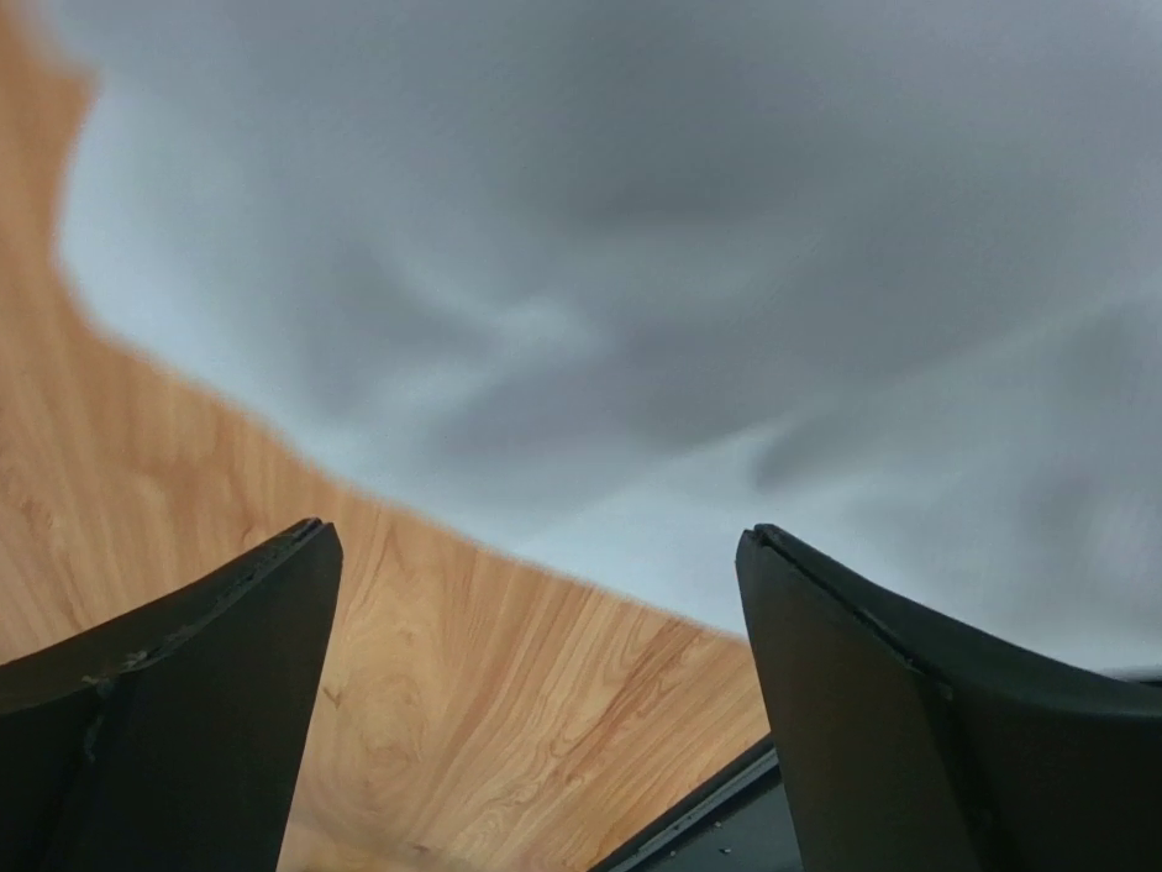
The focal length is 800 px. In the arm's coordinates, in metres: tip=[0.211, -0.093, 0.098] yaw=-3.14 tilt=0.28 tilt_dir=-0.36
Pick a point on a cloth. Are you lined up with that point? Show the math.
Cloth: at (660, 273)
Spot straight below the gripper: (619, 286)
Gap right in the image ≈ 0.010 m
Gap up in the image ≈ 0.006 m
Image right, in the arm's axes = (cos(yaw), sin(yaw)) = (cos(-3.14), sin(-3.14)) = (-1.000, -0.002)
Image up, in the arm's axes = (-sin(yaw), cos(yaw)) = (0.002, -1.000)
Move = gap right * image right + gap up * image up = 0.010 * (-1.000, -0.002) + 0.006 * (0.002, -1.000) = (-0.010, -0.006) m
Goal = tip + move = (0.211, -0.093) + (-0.010, -0.006) = (0.201, -0.099) m
Distance to move = sqrt((-0.010)^2 + (-0.006)^2) = 0.012 m
Lined up (within 0.02 m)? 0.012 < 0.02, so yes
